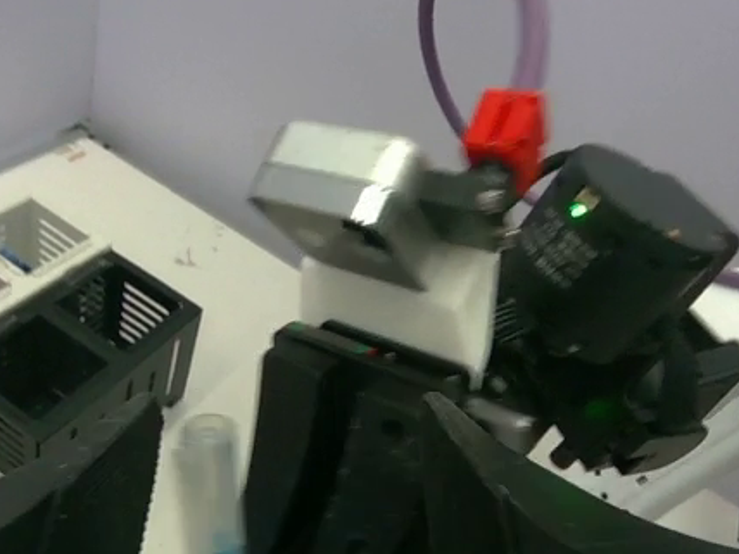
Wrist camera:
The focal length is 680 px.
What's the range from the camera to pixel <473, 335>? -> 18.1 centimeters
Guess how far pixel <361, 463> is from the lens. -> 16.7 centimeters
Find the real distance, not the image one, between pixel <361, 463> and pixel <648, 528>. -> 10.0 centimeters
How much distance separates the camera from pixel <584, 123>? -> 69.2 centimeters
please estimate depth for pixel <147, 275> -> 59.5 centimeters
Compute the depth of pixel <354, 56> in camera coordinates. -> 76.8 centimeters
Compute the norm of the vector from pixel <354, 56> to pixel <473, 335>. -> 64.4 centimeters
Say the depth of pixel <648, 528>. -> 7.5 centimeters
